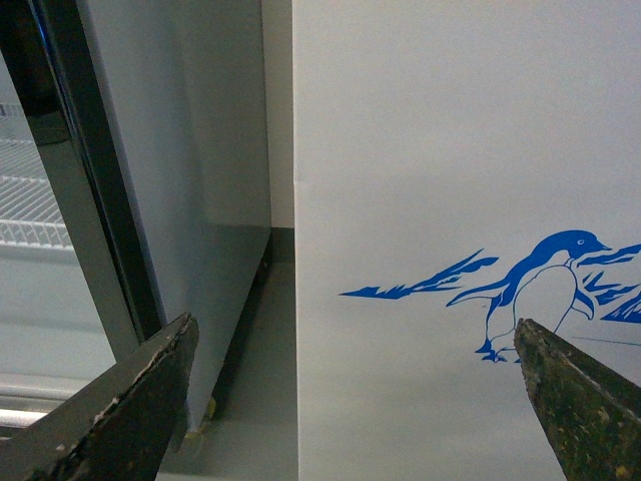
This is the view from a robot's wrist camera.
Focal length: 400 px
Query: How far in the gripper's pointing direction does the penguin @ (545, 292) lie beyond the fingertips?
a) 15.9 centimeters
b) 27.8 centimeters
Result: a) 15.9 centimeters
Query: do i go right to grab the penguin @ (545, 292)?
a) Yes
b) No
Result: a) Yes
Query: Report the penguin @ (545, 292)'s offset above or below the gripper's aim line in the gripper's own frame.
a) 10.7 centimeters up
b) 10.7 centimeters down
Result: b) 10.7 centimeters down
